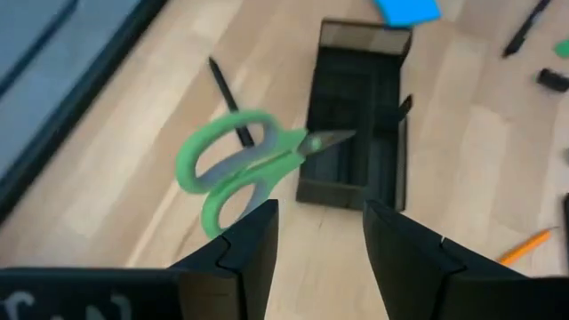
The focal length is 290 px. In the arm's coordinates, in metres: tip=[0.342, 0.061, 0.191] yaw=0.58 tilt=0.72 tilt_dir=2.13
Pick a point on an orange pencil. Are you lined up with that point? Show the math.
Orange pencil: at (540, 238)
Where the gripper would land, going straight down: (295, 252)
Error right in the image ≈ 0.250 m
Error up in the image ≈ 0.011 m
Image right, in the arm's axes = (cos(yaw), sin(yaw)) = (cos(0.58), sin(0.58)) = (0.836, 0.548)
Image up, in the arm's axes = (-sin(yaw), cos(yaw)) = (-0.548, 0.836)
Move = error right · image right + error up · image up = 0.250 · (0.836, 0.548) + 0.011 · (-0.548, 0.836) = (0.203, 0.146) m
New position = tip + move = (0.342, 0.061) + (0.203, 0.146) = (0.545, 0.207) m
Distance to move = √(0.203² + 0.146²) = 0.250 m
Lined up (within 0.02 m)? 0.250 ≥ 0.02, so no
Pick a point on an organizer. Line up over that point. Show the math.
Organizer: at (354, 172)
Where the gripper would land, going straight down: (295, 252)
Error right in the image ≈ 0.064 m
Error up in the image ≈ 0.081 m
Image right, in the arm's axes = (cos(yaw), sin(yaw)) = (cos(0.58), sin(0.58)) = (0.836, 0.548)
Image up, in the arm's axes = (-sin(yaw), cos(yaw)) = (-0.548, 0.836)
Move = error right · image right + error up · image up = 0.064 · (0.836, 0.548) + 0.081 · (-0.548, 0.836) = (0.009, 0.103) m
New position = tip + move = (0.342, 0.061) + (0.009, 0.103) = (0.351, 0.164) m
Distance to move = √(0.009² + 0.103²) = 0.103 m
Lined up to begin with (within 0.02 m)? 0.103 ≥ 0.02, so no
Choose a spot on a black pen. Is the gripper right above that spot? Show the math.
Black pen: at (516, 41)
Where the gripper would land, going straight down: (295, 252)
Error right in the image ≈ 0.287 m
Error up in the image ≈ 0.256 m
Image right, in the arm's axes = (cos(yaw), sin(yaw)) = (cos(0.58), sin(0.58)) = (0.836, 0.548)
Image up, in the arm's axes = (-sin(yaw), cos(yaw)) = (-0.548, 0.836)
Move = error right · image right + error up · image up = 0.287 · (0.836, 0.548) + 0.256 · (-0.548, 0.836) = (0.100, 0.371) m
New position = tip + move = (0.342, 0.061) + (0.100, 0.371) = (0.442, 0.432) m
Distance to move = √(0.100² + 0.371²) = 0.384 m
Lined up (within 0.02 m)? 0.384 ≥ 0.02, so no
